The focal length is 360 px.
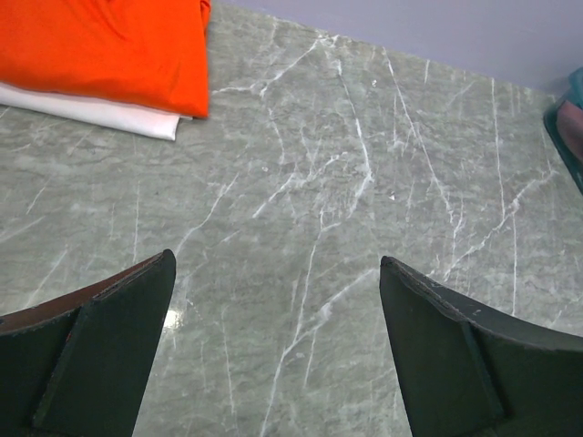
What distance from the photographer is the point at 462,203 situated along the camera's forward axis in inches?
20.46

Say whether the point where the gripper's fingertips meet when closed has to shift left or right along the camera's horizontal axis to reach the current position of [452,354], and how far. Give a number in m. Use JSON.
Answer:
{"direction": "right", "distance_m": 0.044}

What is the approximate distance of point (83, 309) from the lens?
8.6 centimetres

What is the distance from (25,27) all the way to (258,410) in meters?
0.43

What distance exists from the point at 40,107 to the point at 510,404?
1.472 feet

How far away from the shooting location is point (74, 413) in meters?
0.08

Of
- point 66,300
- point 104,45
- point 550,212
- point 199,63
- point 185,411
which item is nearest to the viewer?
point 66,300

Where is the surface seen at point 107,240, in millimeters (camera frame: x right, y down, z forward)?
(-177, 19, 344)

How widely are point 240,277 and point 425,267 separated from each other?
23.9 cm

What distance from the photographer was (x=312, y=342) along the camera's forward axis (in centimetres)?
37.2

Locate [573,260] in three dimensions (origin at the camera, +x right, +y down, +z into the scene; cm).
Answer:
(44.4, 6.3, 55.2)

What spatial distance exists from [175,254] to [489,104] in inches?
23.77

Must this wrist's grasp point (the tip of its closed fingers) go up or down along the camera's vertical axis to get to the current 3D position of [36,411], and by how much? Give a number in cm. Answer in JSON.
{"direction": "down", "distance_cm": 2.1}

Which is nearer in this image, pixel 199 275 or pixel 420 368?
pixel 420 368

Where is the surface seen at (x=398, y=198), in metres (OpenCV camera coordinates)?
(0.147, -0.031, 0.484)

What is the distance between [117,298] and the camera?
0.331 ft

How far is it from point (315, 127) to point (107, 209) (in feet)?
0.91

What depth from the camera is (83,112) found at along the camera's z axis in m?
0.37

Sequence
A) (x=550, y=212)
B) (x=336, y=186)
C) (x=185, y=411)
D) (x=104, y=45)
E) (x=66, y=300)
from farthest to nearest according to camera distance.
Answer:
1. (x=550, y=212)
2. (x=336, y=186)
3. (x=104, y=45)
4. (x=185, y=411)
5. (x=66, y=300)

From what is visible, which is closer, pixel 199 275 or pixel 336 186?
pixel 199 275

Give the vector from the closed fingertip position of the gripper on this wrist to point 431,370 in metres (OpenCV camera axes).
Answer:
(0.044, 0.023, -0.054)

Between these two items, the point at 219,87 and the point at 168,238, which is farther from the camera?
the point at 219,87

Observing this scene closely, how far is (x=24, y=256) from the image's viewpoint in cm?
31.7

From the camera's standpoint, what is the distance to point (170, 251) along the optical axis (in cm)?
14.2

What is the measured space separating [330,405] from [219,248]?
0.19 m

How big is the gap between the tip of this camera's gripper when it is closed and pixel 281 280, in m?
0.24

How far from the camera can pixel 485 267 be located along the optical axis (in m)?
0.49
